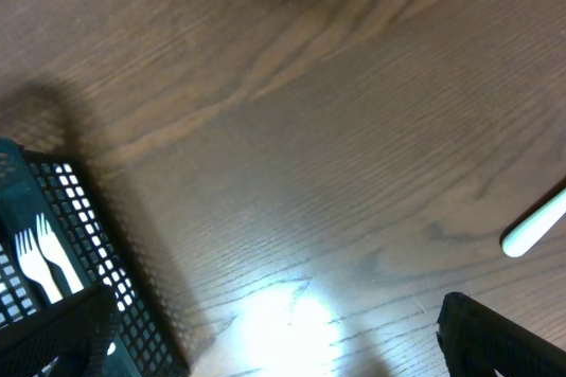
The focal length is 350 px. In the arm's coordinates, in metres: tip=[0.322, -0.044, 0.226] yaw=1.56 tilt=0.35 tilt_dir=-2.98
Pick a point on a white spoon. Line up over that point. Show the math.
White spoon: pixel (527, 233)
Spot straight below the gripper: (292, 205)
Offset right in the picture ≈ 0.216 m
Offset up in the picture ≈ -0.023 m
Picture right, in the arm's axes = (cos(yaw), sin(yaw)) = (cos(1.56), sin(1.56)) = (0.011, 1.000)
Picture up, in the arm's axes = (-sin(yaw), cos(yaw)) = (-1.000, 0.011)
Move = offset right * picture right + offset up * picture up = 0.216 * (0.011, 1.000) + (-0.023) * (-1.000, 0.011) = (0.025, 0.216) m
Target = tip + move = (0.322, -0.044) + (0.025, 0.216) = (0.347, 0.172) m
Length of the move = sqrt(0.025^2 + 0.216^2) = 0.217 m
Lined up to begin with (within 0.02 m)? 0.217 >= 0.02, so no
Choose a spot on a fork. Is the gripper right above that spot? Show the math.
Fork: pixel (32, 263)
Spot straight below the gripper: (292, 205)
Offset right in the picture ≈ -0.261 m
Offset up in the picture ≈ -0.060 m
Picture right, in the arm's axes = (cos(yaw), sin(yaw)) = (cos(1.56), sin(1.56)) = (0.011, 1.000)
Picture up, in the arm's axes = (-sin(yaw), cos(yaw)) = (-1.000, 0.011)
Move = offset right * picture right + offset up * picture up = -0.261 * (0.011, 1.000) + (-0.060) * (-1.000, 0.011) = (0.057, -0.262) m
Target = tip + move = (0.322, -0.044) + (0.057, -0.262) = (0.379, -0.306) m
Length of the move = sqrt(0.057^2 + (-0.262)^2) = 0.268 m
Lined up (within 0.02 m)? 0.268 >= 0.02, so no
